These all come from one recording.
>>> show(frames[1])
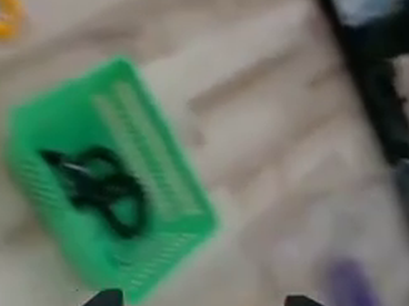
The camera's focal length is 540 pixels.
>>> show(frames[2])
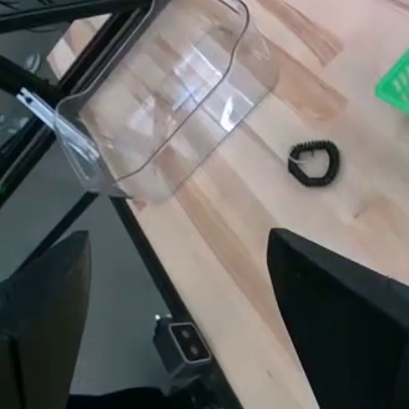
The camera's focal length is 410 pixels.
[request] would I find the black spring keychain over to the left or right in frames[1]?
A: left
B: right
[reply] A
